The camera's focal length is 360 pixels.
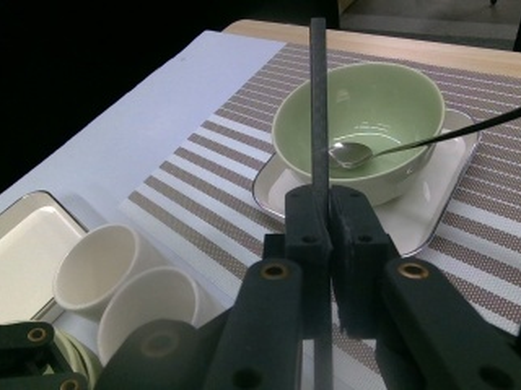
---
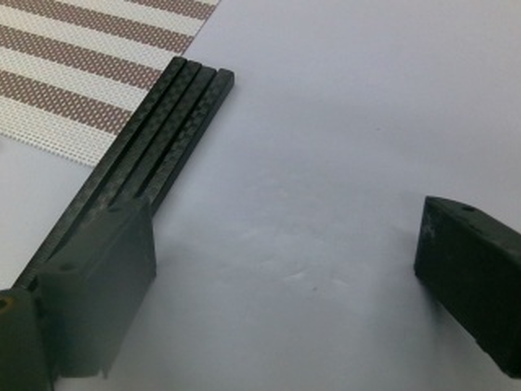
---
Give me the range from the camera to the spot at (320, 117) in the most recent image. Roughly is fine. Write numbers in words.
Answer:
five inches
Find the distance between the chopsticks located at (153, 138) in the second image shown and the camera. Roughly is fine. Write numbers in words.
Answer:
five inches
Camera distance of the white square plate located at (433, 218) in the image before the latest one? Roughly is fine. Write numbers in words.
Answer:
nine inches
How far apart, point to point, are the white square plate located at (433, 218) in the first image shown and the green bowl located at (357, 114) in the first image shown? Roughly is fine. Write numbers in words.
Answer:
four inches
